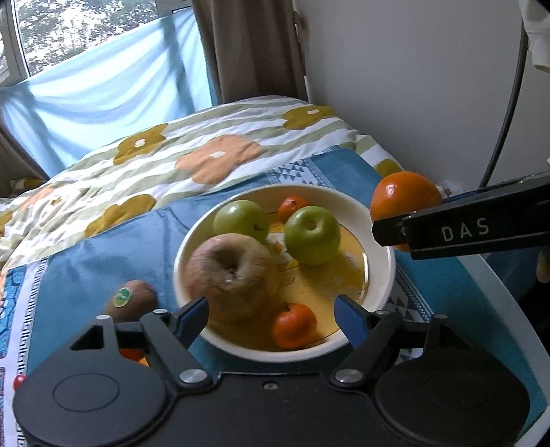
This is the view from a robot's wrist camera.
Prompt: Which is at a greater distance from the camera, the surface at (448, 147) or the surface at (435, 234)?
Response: The surface at (448, 147)

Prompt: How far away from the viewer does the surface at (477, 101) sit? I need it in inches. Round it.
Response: About 19 inches

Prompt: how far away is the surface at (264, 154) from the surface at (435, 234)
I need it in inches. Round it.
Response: About 30 inches

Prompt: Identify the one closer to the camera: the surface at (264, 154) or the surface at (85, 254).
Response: The surface at (85, 254)

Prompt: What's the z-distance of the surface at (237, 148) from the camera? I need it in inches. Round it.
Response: About 34 inches

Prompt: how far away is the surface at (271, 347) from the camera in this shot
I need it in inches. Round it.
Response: About 7 inches

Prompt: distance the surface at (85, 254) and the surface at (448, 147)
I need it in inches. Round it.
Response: About 37 inches

